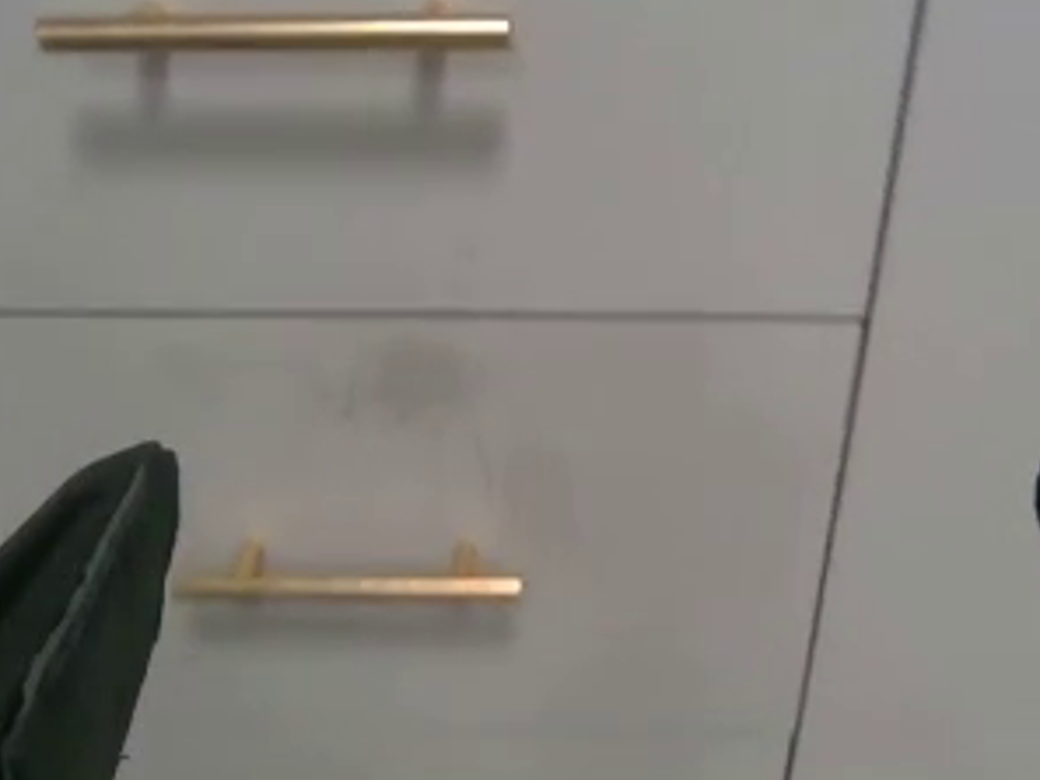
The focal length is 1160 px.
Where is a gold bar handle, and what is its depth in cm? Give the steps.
Pixel: (152, 29)
Endpoints: (36, 29), (509, 29)
Size in pixels = 509 − 36 = 473 px
Physical size ≈ 15.3 cm
Depth = focal length × physical size / size in pixels = 1160 × 15.3 / 473 = 37.5 cm
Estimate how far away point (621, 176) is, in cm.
41.9
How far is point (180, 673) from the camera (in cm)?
58.9
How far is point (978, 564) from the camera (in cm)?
55.0
